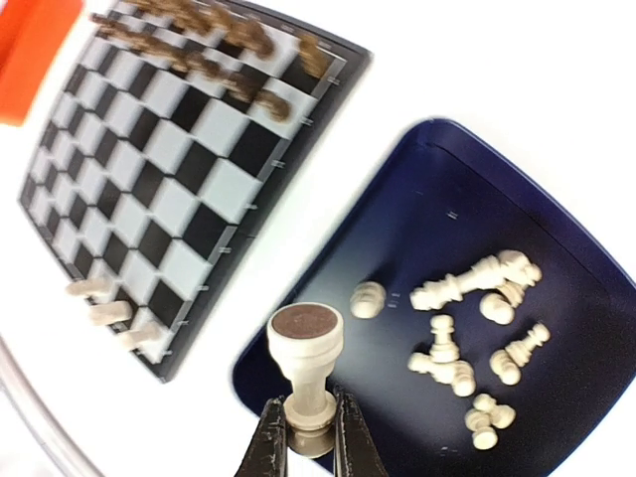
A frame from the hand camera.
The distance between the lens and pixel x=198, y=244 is 22.3 cm.
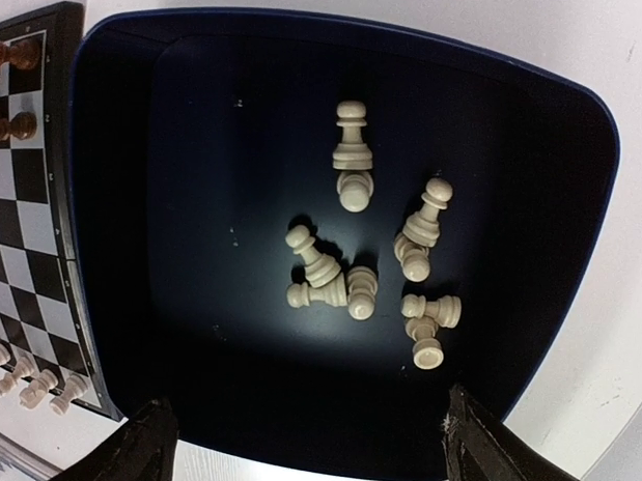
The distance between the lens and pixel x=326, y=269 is 15.5 cm.
